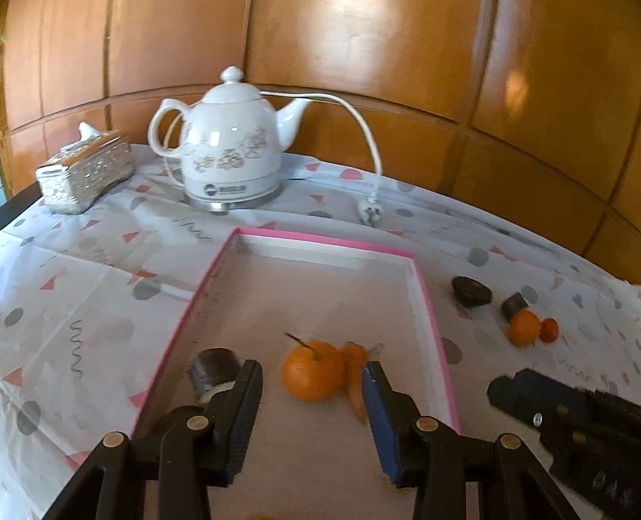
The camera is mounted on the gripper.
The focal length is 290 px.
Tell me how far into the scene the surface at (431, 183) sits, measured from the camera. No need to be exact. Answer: 48 cm.
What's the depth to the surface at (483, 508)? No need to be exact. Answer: 5 cm.
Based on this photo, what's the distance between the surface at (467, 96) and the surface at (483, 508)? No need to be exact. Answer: 51 cm.
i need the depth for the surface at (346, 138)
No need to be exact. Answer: 47 cm.
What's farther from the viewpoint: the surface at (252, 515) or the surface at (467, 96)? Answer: The surface at (467, 96).
